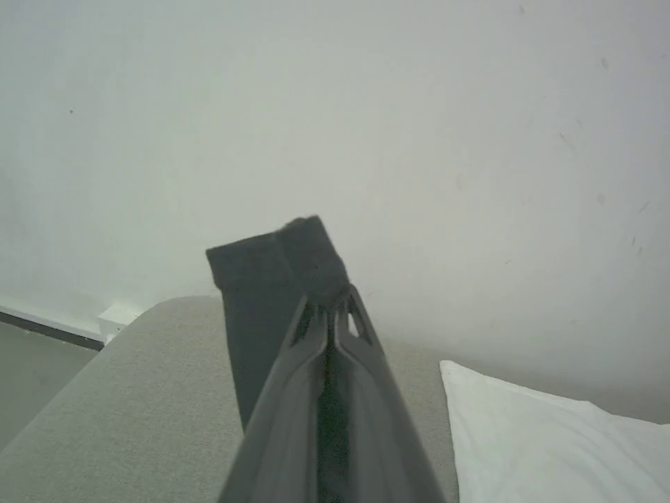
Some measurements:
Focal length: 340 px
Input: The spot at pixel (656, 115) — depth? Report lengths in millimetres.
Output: 411
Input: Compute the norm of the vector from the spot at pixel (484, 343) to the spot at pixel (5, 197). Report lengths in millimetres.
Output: 986
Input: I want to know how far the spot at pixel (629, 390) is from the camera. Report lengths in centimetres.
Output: 63.0
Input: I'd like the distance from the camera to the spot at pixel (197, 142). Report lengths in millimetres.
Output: 554
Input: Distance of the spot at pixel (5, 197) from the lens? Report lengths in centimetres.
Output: 67.7
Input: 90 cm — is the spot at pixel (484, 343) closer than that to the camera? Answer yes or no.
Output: Yes
